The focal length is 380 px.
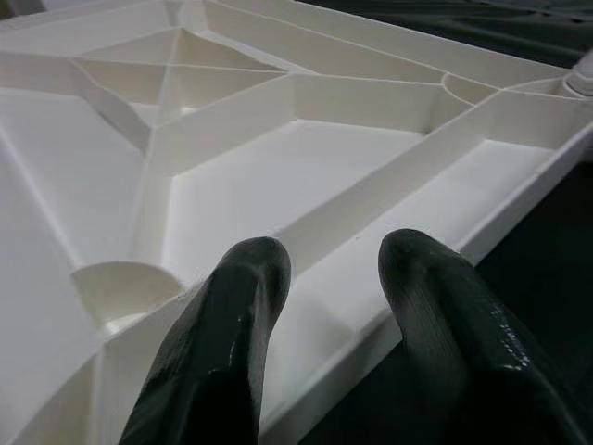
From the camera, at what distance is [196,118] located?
0.21 m

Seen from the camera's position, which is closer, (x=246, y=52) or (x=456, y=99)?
(x=456, y=99)

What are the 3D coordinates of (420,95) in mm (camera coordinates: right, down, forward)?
(68, -73, 215)

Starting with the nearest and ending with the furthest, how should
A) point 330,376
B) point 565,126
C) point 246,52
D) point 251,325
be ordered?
1. point 251,325
2. point 330,376
3. point 565,126
4. point 246,52

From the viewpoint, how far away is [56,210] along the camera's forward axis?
0.594 feet

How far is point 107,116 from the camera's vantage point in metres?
0.25

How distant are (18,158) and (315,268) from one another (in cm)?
19.0

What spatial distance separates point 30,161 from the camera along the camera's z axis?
0.21 meters

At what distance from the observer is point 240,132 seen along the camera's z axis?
0.743ft

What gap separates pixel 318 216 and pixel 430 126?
0.11 m

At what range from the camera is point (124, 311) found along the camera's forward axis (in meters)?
0.13

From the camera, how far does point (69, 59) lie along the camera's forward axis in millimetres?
253

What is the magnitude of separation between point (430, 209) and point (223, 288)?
5.09 inches

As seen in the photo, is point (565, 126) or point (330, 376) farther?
point (565, 126)

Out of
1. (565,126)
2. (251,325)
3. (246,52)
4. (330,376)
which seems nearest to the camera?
(251,325)

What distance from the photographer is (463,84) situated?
0.727 ft

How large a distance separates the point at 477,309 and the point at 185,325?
50 mm

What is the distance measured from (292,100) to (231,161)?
0.197ft

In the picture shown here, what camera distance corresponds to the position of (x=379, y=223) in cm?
16.7

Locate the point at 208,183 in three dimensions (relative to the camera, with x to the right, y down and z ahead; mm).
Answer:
(-50, -21, 202)

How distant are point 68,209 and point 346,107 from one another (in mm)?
166

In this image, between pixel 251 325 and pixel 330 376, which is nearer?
pixel 251 325

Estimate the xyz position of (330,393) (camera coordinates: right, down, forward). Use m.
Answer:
(0.008, 0.049, 0.106)
